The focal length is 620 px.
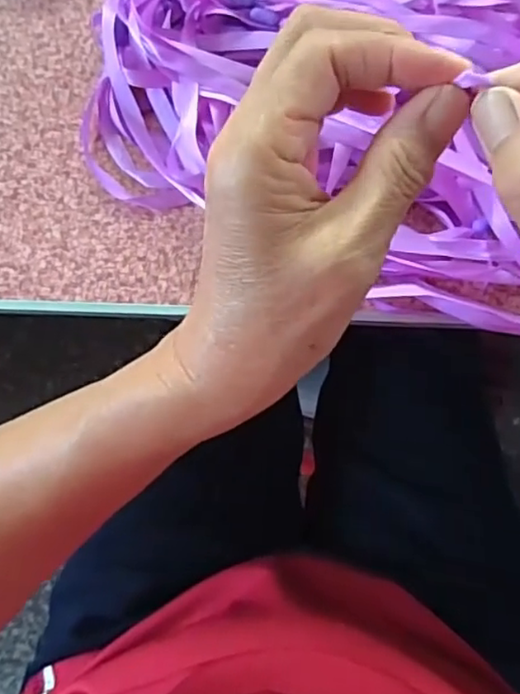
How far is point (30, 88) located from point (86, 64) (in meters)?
0.036

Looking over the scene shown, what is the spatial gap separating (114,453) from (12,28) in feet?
0.910

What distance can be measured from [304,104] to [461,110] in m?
0.050

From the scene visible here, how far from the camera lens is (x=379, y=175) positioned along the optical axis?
0.183 m

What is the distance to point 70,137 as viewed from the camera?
0.345 m

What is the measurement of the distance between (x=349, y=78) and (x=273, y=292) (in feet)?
0.229

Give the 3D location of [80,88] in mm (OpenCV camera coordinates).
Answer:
(-107, -154, 348)

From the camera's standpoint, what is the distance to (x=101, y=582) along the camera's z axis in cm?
46.8

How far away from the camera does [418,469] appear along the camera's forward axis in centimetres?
51.2

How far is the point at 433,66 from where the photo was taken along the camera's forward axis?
0.174 meters

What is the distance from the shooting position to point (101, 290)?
33.5 centimetres

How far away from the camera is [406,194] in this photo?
185mm

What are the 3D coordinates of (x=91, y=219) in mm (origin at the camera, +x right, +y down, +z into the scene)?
(-93, -72, 338)

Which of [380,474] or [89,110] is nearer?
[89,110]

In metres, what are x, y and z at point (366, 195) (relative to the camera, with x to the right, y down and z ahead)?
(0.033, -0.047, 0.185)

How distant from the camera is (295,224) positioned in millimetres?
186

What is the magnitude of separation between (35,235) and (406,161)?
0.760 ft

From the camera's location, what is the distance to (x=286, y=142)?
17.7 cm

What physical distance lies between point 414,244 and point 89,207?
0.584ft
